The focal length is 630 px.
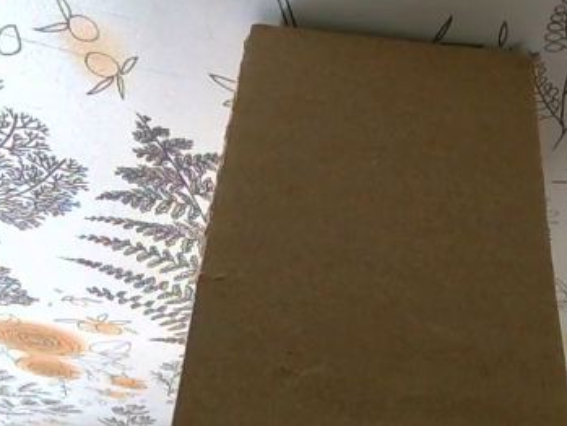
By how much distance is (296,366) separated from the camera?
81mm

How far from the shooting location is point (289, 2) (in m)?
0.111

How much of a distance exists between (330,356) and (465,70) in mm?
54

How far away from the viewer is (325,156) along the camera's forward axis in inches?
3.76

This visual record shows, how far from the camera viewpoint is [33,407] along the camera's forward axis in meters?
0.385

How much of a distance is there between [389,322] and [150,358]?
0.219 meters

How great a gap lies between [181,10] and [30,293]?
0.504 ft

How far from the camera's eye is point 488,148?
0.315 feet

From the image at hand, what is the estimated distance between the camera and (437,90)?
0.102 metres

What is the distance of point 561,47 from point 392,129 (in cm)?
3.9

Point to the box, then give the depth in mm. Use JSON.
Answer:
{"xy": [377, 311], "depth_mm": 84}

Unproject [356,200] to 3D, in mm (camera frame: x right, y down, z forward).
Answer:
(11, -2, 92)

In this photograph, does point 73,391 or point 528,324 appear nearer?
point 528,324

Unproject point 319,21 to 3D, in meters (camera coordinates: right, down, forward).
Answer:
(0.007, -0.034, 0.114)

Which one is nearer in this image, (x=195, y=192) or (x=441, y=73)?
(x=441, y=73)

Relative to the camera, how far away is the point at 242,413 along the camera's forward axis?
0.257 ft

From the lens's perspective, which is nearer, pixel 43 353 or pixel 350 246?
pixel 350 246

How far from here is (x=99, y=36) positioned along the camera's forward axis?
12.5cm
